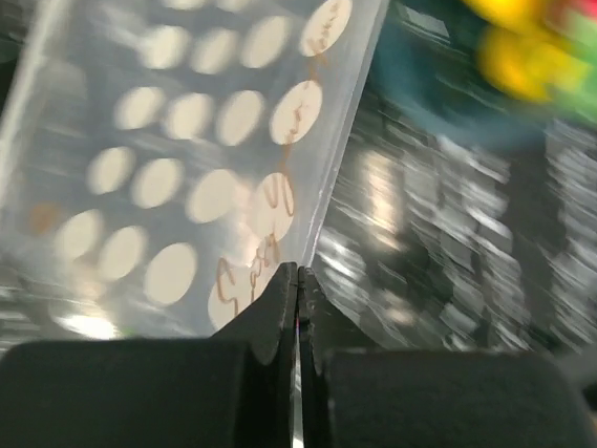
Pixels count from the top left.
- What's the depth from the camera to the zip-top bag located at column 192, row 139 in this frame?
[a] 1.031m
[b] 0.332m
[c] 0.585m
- [b]
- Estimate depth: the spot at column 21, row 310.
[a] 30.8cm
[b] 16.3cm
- [a]
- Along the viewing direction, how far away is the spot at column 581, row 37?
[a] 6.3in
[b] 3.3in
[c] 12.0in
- [c]
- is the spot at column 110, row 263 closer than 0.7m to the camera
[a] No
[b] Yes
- [b]
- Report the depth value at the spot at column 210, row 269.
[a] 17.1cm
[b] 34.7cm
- [b]
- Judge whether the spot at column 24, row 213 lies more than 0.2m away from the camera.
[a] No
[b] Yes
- [b]
